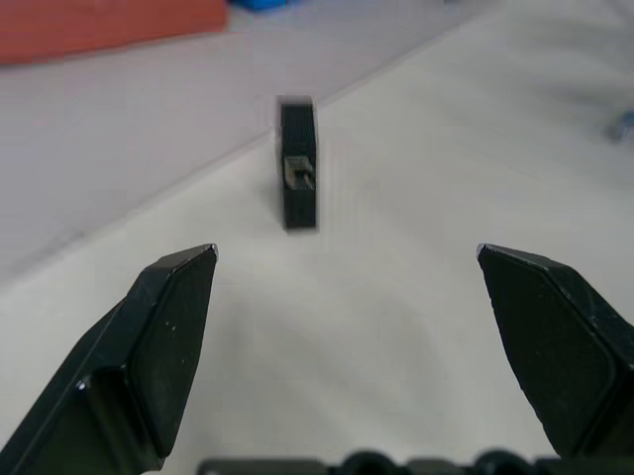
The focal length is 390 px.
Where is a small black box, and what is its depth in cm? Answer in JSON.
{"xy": [298, 138], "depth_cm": 18.2}
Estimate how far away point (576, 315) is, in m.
0.067
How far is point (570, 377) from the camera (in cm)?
6.8
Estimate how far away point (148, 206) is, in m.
0.222
